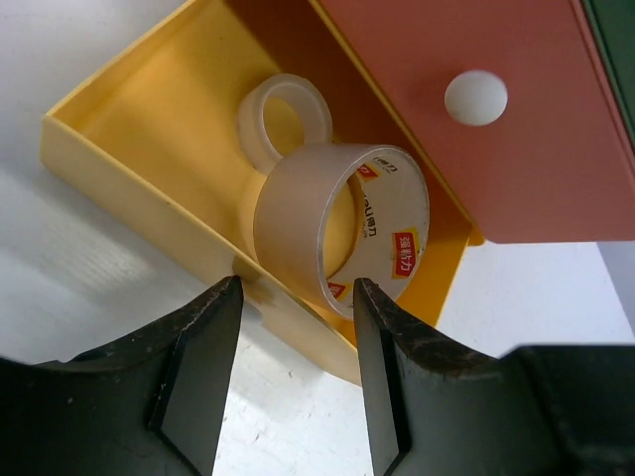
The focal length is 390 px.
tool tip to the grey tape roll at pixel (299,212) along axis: 3 cm
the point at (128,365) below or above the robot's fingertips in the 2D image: below
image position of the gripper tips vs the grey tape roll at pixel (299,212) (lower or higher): lower
